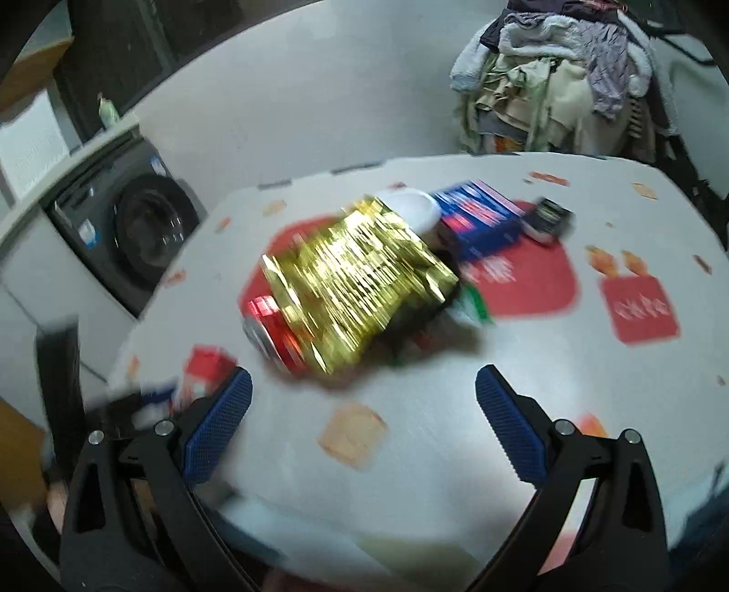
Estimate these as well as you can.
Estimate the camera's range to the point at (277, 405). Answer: Its depth is about 224 millimetres.
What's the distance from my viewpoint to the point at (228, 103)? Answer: Around 824 millimetres.
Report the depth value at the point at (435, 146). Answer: Its depth is about 1031 millimetres.
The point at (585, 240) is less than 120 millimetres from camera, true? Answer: Nope
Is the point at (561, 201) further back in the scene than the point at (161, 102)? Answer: Nope
